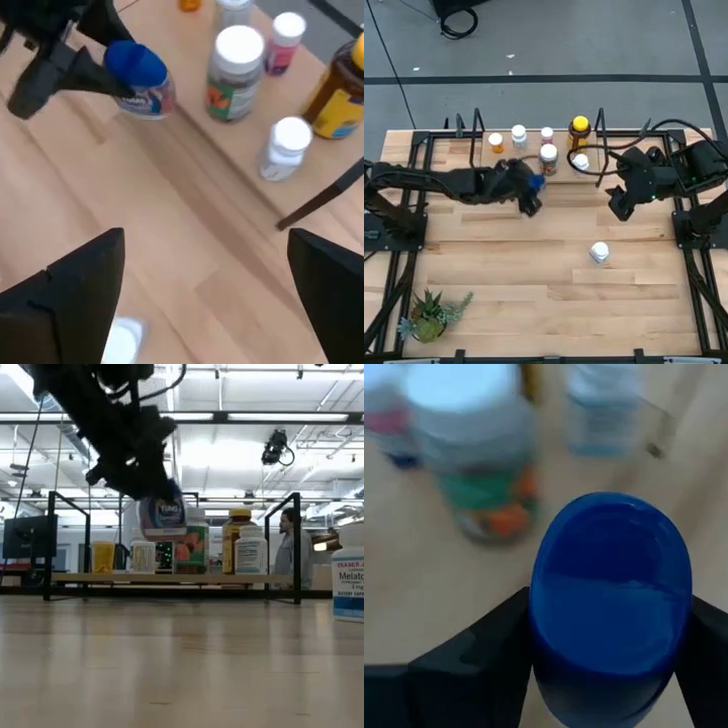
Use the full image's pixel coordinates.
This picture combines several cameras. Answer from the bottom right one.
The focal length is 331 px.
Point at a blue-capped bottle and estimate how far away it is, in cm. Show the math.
Location: (609, 601)
Edge pixels: (528, 610), (691, 610)
Apparent size = 691 - 528 = 163 px
Actual size ≈ 3.9 cm
Depth = focal length · actual size / apparent size = 331 · 3.9 / 163 = 7.9 cm
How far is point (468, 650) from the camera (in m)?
0.064
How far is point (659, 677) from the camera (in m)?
0.077
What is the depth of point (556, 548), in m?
0.084
